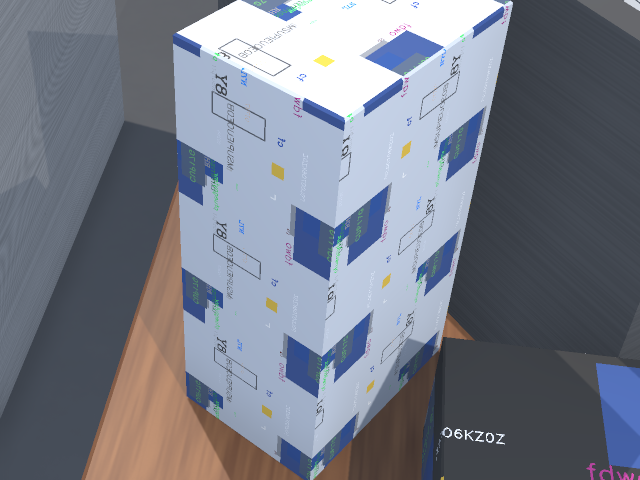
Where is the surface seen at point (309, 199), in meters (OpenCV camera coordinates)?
(-0.003, -0.012, 0.298)

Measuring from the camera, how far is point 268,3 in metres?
0.314

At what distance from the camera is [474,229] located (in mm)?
418

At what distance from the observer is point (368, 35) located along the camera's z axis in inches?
11.97

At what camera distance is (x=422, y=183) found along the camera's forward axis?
1.101ft

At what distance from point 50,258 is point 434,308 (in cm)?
115.0

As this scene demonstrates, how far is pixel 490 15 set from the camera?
31.8cm

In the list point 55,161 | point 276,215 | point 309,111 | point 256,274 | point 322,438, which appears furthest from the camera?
point 55,161

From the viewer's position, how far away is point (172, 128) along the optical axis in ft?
5.974

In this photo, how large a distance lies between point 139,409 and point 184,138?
0.134 m

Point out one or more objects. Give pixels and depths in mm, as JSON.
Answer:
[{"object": "box", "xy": [324, 204], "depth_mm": 294}]

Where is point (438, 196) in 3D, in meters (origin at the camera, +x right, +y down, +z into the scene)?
(0.041, -0.015, 0.353)

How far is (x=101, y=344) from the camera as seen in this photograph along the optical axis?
1434mm

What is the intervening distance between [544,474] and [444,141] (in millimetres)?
112

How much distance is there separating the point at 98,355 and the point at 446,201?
112.9cm

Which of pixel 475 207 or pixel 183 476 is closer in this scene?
pixel 183 476

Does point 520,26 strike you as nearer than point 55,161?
Yes

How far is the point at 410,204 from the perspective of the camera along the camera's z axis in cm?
33.6
